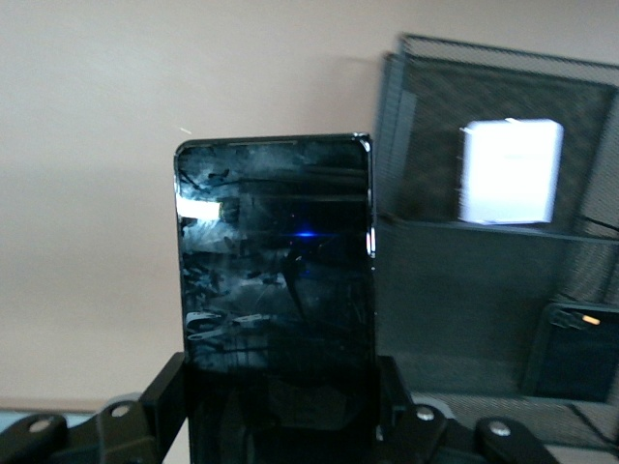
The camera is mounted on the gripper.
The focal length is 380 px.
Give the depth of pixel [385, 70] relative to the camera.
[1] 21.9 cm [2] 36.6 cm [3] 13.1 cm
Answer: 2
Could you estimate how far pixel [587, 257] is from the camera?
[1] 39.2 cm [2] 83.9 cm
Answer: 1
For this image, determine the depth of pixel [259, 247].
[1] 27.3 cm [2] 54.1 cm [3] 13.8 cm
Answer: 3
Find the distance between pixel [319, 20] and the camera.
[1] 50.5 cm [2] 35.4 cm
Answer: 2
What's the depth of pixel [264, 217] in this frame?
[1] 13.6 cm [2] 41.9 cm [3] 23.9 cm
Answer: 1
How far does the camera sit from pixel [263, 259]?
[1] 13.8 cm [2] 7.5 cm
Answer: 1
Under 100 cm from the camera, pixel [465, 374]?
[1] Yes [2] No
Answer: 1
